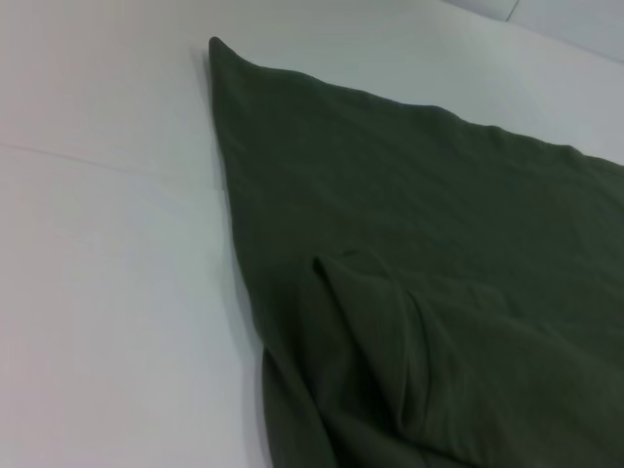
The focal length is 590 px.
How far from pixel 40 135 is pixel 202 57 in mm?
170

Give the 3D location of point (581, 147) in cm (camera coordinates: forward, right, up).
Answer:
(59.5, 27.4, 9.0)

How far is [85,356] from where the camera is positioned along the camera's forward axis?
220mm

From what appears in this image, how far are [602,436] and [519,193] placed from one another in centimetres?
21.6

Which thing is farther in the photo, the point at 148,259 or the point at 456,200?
the point at 456,200

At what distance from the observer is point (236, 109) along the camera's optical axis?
0.395 metres

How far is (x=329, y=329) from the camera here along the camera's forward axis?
0.258m

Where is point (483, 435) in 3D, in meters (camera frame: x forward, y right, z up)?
(0.255, 0.076, -0.084)

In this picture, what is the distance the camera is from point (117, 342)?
0.229 m

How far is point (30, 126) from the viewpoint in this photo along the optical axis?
309 millimetres

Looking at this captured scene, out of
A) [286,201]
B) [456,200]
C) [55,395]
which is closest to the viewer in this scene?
[55,395]

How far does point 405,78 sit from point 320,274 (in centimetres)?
34.6

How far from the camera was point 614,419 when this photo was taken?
0.980 ft

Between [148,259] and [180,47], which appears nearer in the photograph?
[148,259]

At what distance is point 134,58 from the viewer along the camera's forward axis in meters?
0.404

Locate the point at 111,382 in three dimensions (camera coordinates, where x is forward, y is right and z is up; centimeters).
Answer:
(21.5, -7.0, -5.2)

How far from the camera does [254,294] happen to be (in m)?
0.265

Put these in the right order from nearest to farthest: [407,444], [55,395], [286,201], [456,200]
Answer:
[55,395] < [407,444] < [286,201] < [456,200]

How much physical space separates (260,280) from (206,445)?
0.085 metres

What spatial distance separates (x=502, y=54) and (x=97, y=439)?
70.7 cm

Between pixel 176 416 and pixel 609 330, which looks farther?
pixel 609 330

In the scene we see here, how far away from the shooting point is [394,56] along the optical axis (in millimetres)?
600

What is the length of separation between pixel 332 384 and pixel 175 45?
0.303 metres
